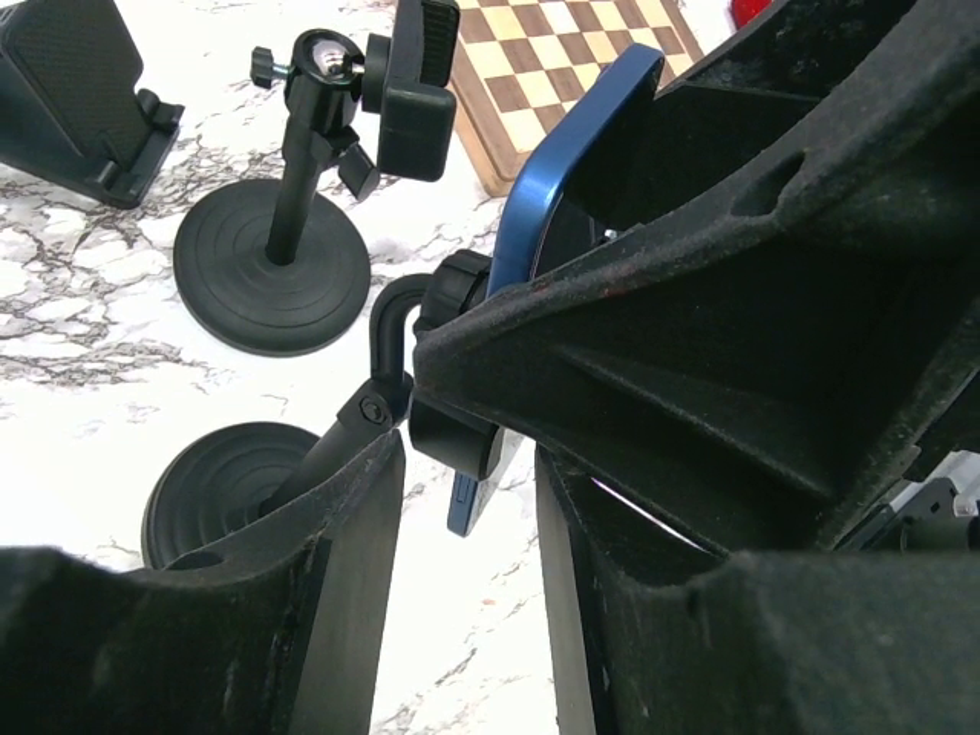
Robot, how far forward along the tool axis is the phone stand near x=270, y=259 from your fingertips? 19.2 cm.
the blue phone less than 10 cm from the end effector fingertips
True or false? True.
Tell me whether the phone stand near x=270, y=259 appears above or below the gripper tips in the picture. Above.
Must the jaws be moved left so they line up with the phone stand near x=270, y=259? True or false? True.
